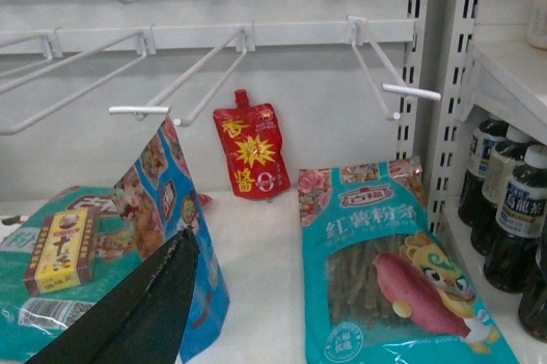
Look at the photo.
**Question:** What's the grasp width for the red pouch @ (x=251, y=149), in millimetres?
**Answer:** Maybe 92 mm.

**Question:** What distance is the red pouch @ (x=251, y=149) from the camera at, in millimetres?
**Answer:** 643 mm or so.

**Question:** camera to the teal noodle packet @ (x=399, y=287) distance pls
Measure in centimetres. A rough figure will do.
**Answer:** About 45 cm from the camera.

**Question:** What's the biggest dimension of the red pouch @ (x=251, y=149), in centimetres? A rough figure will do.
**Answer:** close to 18 cm

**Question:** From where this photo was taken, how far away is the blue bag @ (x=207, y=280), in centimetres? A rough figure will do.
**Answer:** Somewhere near 44 cm.

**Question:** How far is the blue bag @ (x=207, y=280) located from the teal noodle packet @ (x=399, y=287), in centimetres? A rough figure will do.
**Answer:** They're about 20 cm apart.

